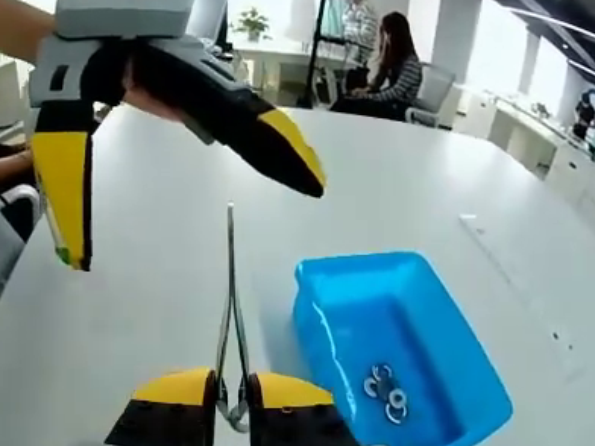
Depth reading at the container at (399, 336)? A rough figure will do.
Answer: about 26 cm
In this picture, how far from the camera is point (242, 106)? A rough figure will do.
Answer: about 15 cm
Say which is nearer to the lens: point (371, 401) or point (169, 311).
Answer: point (371, 401)
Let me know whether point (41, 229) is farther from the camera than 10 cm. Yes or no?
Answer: yes
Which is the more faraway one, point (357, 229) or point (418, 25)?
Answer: point (418, 25)
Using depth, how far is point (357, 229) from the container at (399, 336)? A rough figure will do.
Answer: about 15 cm
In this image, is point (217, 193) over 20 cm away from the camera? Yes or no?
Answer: yes
